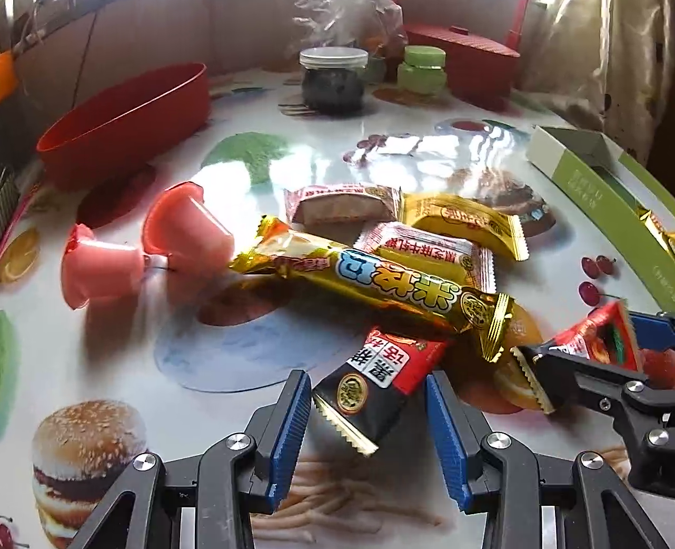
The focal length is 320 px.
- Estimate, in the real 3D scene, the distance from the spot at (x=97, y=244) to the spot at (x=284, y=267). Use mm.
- ~108 mm
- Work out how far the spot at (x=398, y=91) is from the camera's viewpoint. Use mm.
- Estimated at 356 mm.
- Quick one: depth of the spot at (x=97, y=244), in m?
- The depth is 0.14 m.
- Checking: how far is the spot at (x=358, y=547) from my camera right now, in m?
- Looks like 0.09 m.
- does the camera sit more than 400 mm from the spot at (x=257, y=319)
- No
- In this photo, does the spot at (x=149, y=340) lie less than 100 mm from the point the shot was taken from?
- No
